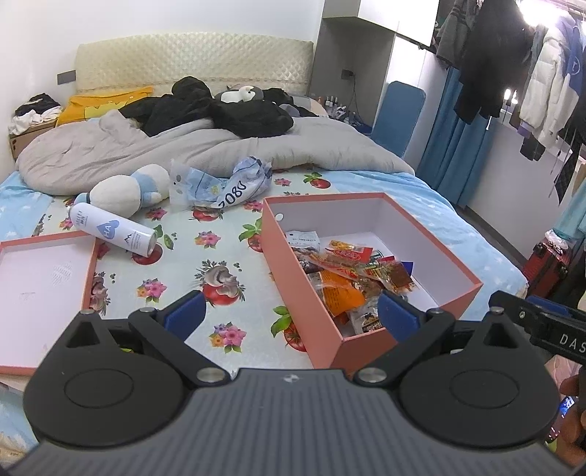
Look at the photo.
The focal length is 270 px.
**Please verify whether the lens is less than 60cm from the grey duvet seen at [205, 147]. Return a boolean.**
False

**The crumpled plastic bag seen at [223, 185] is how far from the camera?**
70.9cm

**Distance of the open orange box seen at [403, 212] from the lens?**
58.2cm

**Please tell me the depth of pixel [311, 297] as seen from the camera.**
35.3cm

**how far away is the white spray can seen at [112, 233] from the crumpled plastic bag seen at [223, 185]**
33.0cm

